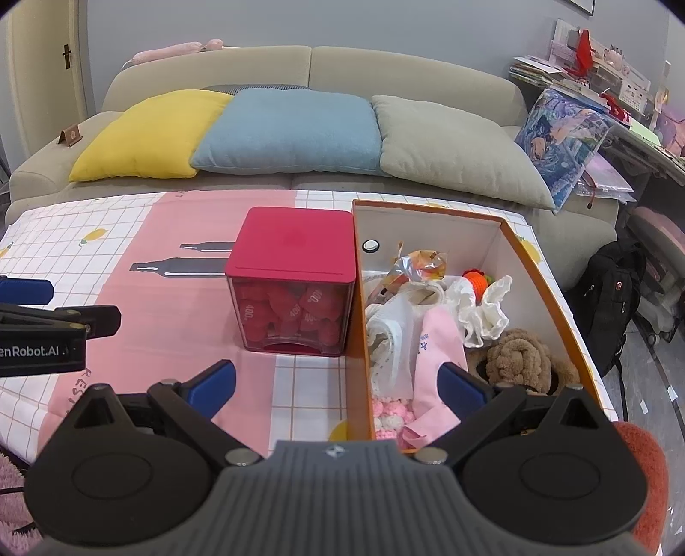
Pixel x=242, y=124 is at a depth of 25.0 in.
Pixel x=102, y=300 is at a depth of 15.0 in.
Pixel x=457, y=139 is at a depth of 25.4 in.
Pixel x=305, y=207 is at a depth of 22.2 in.
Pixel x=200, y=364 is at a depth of 13.1 in.
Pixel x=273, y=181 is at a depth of 26.7 in.
